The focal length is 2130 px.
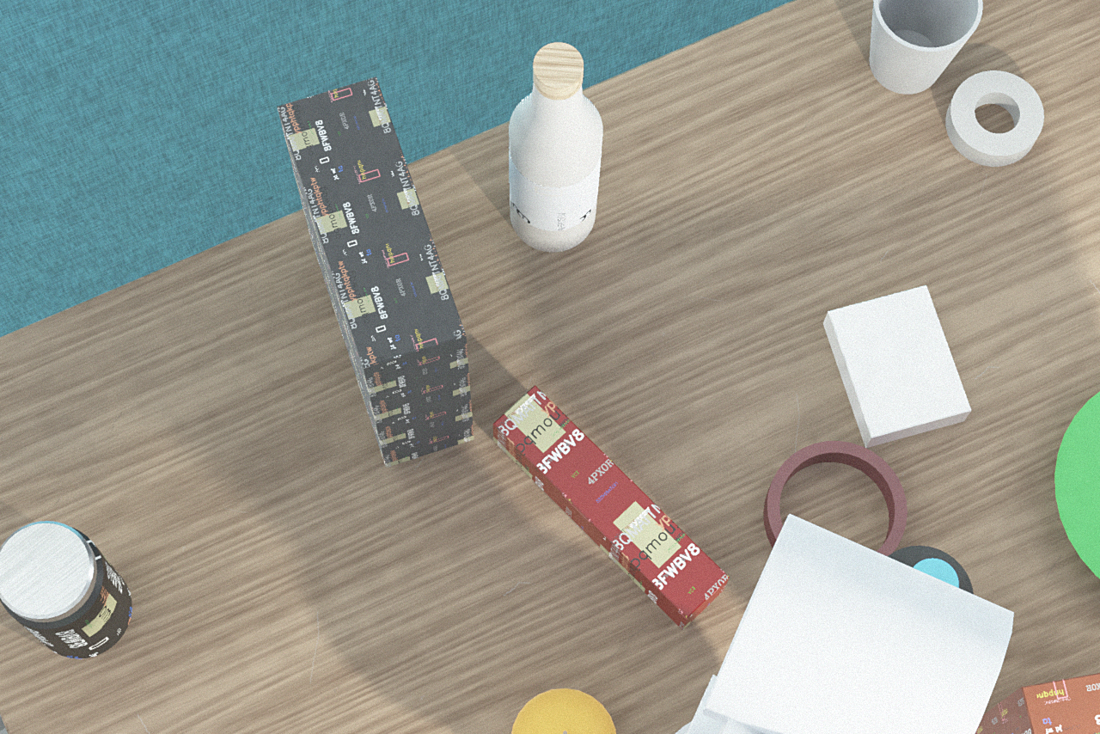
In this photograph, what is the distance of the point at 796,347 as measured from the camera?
57.34 inches

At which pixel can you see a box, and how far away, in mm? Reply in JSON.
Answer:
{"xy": [896, 366], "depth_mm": 1425}

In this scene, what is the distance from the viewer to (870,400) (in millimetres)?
1417

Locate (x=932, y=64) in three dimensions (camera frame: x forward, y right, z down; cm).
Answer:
(145.6, 26.2, -20.7)

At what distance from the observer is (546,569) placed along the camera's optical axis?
4.613 feet

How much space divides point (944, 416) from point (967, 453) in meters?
0.04

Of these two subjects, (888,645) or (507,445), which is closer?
(888,645)

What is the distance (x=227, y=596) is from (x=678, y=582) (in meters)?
0.30

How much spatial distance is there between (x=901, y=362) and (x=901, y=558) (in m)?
0.17

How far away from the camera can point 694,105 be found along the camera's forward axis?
1.51m

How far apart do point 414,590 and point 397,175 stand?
0.30 m

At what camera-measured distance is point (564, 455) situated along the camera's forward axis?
138.7 cm

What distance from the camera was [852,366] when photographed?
1425 millimetres

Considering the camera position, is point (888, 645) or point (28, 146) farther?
point (28, 146)

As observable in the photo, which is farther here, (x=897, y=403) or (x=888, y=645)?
(x=897, y=403)

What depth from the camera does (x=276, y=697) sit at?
1.38 metres

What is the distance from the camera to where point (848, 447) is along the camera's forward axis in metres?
1.41

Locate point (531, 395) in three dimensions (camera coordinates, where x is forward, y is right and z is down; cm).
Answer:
(139.9, -1.2, 1.9)
